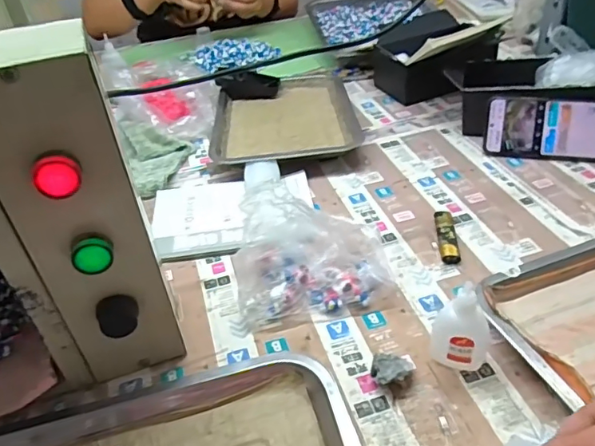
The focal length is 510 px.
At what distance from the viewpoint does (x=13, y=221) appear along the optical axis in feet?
1.12

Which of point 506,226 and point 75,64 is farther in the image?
point 506,226

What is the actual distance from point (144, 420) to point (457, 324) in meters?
0.26

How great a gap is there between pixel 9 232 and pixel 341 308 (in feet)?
0.95

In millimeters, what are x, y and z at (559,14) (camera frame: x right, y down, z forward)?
(358, -285, 699)

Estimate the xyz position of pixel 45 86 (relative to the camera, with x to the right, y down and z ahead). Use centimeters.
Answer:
(-14.8, -8.1, 30.1)

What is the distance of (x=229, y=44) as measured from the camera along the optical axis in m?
1.04

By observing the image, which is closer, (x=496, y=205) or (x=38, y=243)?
(x=38, y=243)

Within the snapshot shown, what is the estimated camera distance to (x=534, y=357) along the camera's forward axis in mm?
412

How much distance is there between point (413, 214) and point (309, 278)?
17.3 centimetres

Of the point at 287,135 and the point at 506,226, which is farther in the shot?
the point at 287,135

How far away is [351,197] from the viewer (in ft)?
2.11

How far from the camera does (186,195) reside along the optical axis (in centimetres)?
66.7

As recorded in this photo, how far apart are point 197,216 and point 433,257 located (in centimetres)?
28.2

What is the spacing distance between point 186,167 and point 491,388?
0.49 m

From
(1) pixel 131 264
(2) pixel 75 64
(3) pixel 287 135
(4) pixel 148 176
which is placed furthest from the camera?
(3) pixel 287 135

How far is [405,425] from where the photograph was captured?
1.306 feet

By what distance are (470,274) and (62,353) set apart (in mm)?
387

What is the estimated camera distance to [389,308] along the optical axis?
1.629 feet

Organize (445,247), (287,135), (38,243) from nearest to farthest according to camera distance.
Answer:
(38,243)
(445,247)
(287,135)

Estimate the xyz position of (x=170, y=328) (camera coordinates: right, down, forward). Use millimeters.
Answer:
(-111, 92, 446)

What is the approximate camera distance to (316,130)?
749 millimetres

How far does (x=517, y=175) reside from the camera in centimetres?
64.5
